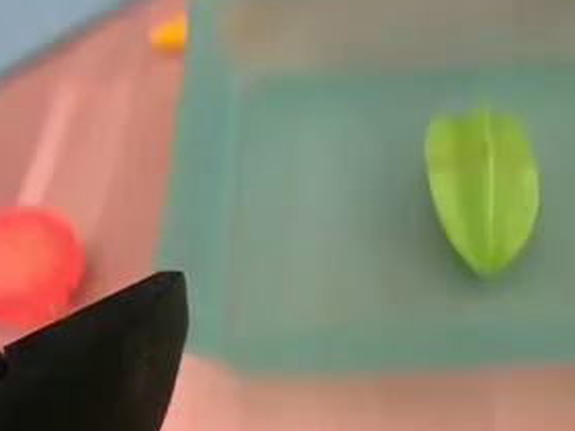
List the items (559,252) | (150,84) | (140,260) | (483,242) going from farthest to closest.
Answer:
(150,84)
(140,260)
(559,252)
(483,242)

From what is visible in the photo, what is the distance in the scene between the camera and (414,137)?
33.6 centimetres

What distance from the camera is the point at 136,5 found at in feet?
1.350

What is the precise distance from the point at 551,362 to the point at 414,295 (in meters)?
0.064

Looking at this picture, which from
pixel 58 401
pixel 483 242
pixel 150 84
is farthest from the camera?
pixel 150 84

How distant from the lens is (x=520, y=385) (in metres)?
0.270

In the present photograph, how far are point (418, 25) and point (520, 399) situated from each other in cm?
19.0

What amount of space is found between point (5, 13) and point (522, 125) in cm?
31.6

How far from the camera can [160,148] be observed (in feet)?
1.165

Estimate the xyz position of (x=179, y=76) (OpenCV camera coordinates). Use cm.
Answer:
(-6.0, -7.8, 37.7)

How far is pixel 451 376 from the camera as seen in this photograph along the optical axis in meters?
0.275

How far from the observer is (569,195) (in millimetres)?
308

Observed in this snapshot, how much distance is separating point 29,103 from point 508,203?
267 mm

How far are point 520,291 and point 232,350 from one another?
0.422 ft

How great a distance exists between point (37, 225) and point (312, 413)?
0.472 feet

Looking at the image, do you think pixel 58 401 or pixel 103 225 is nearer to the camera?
pixel 58 401

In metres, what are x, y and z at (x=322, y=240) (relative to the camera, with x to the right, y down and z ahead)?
(0.017, 0.011, 0.313)

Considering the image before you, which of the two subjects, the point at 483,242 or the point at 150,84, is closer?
the point at 483,242

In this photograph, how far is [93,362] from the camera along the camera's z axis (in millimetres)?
79

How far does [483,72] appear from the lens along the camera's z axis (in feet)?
1.153

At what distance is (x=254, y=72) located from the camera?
36.8 cm

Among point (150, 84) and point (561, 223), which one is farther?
point (150, 84)

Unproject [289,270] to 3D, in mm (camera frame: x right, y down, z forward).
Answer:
(2, 25, 306)
